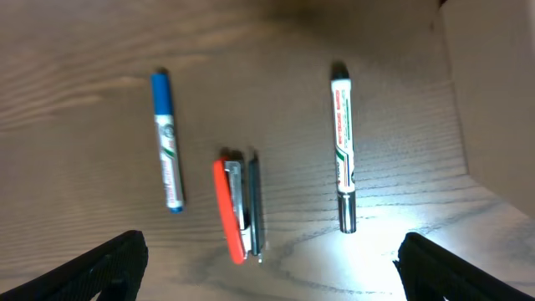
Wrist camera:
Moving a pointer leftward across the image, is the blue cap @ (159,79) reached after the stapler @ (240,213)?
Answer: yes
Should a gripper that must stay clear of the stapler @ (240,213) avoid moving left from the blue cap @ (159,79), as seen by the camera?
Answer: no
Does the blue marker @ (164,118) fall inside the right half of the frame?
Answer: no
